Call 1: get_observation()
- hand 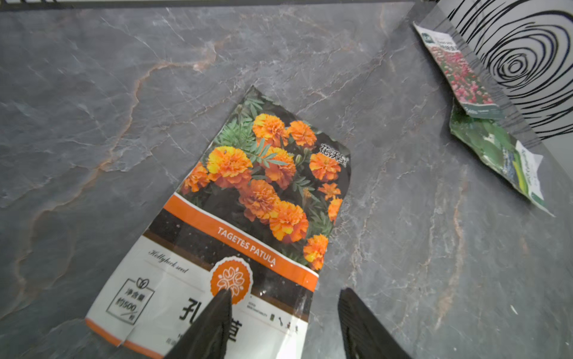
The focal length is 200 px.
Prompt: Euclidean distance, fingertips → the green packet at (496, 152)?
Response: About 0.361 m straight-line.

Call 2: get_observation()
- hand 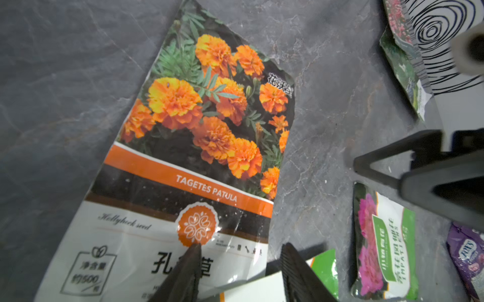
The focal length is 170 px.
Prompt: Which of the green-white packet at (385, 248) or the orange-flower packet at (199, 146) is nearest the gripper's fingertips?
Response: Should be the orange-flower packet.

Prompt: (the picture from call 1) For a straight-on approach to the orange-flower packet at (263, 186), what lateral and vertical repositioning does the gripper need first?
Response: Roughly 0.015 m left and 0.018 m up.

